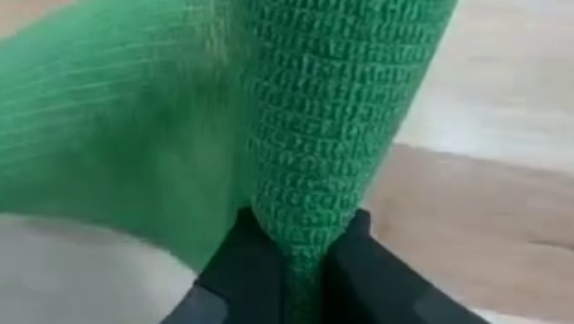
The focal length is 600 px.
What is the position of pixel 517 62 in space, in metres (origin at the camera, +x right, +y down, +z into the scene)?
(0.066, -0.029, 0.176)

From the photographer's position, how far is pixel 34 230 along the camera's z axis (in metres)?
0.17

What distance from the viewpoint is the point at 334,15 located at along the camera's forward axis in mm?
78

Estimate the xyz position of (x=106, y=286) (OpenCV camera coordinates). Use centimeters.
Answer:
(-5.2, 3.5, 17.0)

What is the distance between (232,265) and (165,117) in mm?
83

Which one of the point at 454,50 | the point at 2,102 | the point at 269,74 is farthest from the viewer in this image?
the point at 454,50

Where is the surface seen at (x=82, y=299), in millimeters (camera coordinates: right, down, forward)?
(-59, 39, 170)

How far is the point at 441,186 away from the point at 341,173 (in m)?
0.10

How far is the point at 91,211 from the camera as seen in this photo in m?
0.17

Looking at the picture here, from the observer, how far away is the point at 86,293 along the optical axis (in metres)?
0.17

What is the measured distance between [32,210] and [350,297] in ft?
0.39

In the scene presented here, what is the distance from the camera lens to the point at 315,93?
0.273ft

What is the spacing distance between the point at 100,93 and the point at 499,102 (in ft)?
0.37

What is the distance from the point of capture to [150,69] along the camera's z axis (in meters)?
0.15

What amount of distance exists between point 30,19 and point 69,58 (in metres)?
0.02

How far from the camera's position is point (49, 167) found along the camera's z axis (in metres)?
0.16

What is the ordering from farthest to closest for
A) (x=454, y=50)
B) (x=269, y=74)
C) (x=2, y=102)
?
(x=454, y=50), (x=2, y=102), (x=269, y=74)

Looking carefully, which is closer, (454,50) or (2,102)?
(2,102)

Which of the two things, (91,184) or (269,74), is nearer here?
(269,74)

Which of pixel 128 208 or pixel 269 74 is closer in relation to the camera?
pixel 269 74

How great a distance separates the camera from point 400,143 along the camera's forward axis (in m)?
0.17

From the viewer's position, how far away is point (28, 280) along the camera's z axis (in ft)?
0.55

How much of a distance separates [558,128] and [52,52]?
0.472 feet
